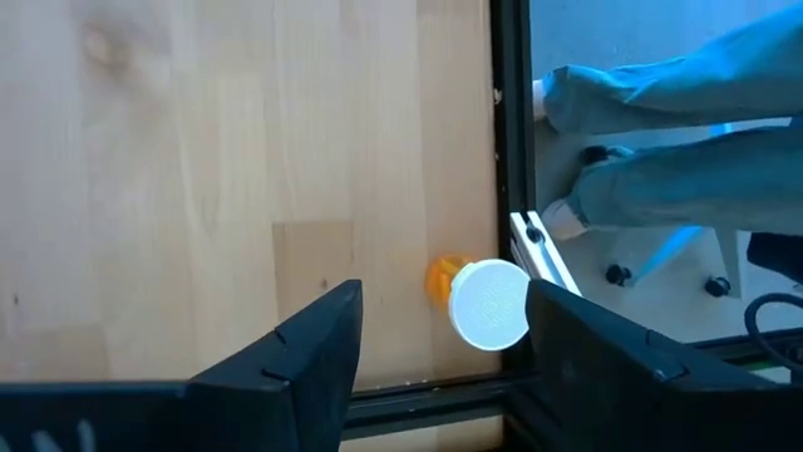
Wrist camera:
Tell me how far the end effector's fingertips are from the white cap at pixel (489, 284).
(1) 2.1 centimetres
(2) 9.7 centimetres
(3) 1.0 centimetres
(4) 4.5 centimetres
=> 2
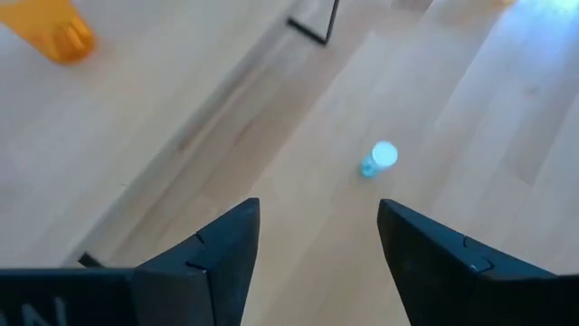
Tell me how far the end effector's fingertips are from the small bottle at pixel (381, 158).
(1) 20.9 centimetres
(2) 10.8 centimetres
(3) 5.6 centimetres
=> 1
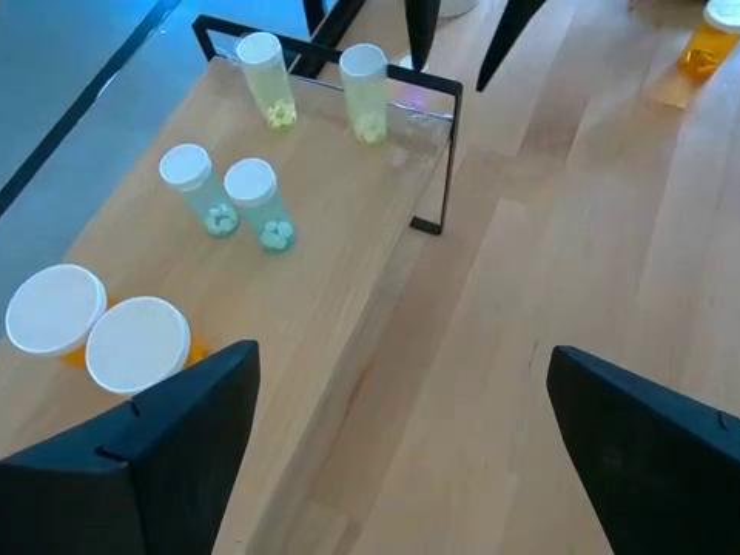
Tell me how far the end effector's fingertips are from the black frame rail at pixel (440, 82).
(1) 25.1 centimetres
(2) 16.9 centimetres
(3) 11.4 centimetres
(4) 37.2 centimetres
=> 1
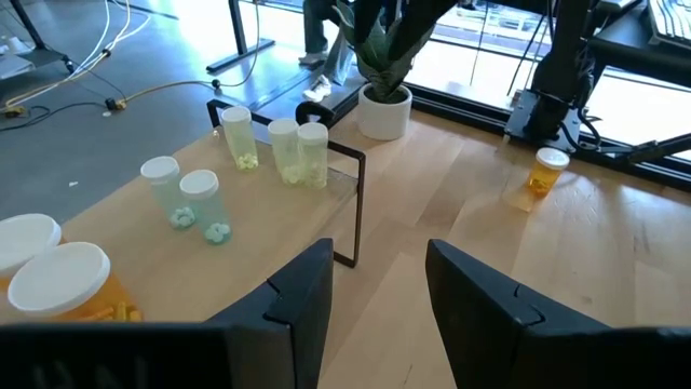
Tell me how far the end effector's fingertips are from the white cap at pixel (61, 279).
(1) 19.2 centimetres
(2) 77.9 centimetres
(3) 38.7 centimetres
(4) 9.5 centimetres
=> 1
